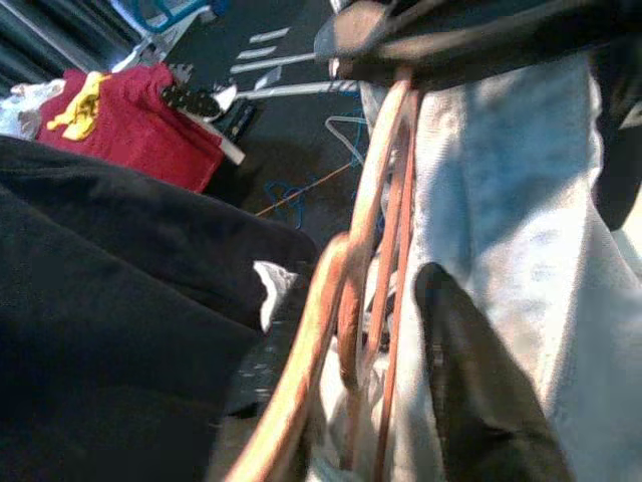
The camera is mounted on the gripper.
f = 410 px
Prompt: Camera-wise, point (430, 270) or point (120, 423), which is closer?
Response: Point (430, 270).

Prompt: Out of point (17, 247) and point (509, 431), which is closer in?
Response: Point (509, 431).

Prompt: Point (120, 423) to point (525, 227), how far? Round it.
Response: About 0.24 m.

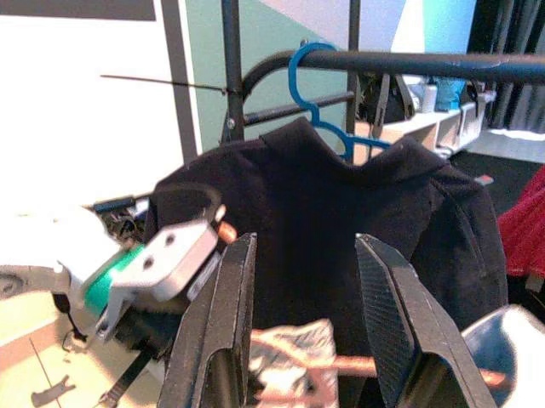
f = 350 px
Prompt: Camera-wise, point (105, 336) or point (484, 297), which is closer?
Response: Point (105, 336).

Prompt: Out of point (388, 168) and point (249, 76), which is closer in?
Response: Point (388, 168).

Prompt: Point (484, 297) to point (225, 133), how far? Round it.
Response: About 0.32 m.

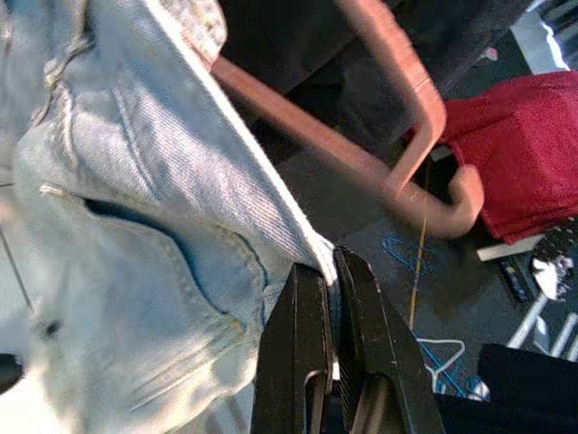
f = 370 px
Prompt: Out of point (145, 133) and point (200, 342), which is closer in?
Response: Point (145, 133).

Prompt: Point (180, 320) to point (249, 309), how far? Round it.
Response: About 0.04 m.

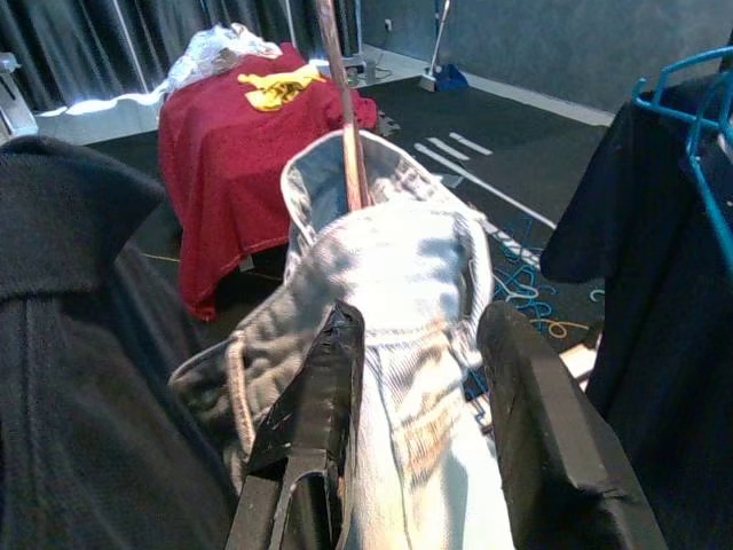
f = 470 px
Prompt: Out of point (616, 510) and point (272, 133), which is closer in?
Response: Point (616, 510).

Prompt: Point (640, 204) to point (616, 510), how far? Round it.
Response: About 0.62 m.

